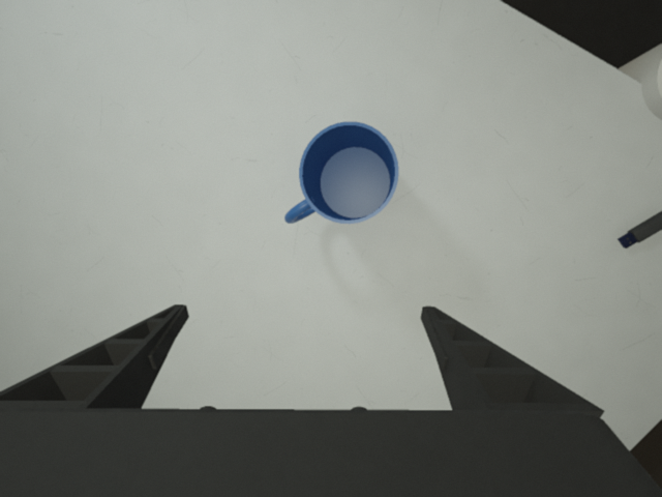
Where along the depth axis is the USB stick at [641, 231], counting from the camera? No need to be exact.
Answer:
0.31 m from the camera.
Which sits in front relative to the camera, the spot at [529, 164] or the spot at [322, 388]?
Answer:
Should be the spot at [529, 164].
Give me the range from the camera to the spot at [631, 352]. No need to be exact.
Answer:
Depth: 0.33 m.
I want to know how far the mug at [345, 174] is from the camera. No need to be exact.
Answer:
Roughly 0.35 m from the viewpoint.
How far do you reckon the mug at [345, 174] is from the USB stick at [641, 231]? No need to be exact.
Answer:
Approximately 0.31 m.
